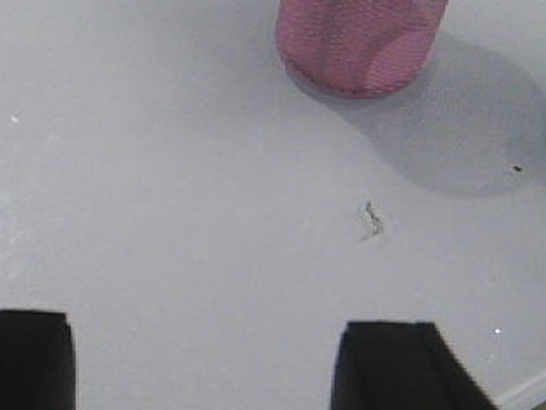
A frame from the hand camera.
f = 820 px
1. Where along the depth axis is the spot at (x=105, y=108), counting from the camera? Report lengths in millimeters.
406 millimeters
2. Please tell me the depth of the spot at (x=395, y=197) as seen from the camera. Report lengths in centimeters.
39 centimeters
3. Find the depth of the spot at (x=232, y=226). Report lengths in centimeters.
38 centimeters
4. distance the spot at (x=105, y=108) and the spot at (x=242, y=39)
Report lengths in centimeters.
8 centimeters
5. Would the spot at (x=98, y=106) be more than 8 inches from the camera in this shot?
yes
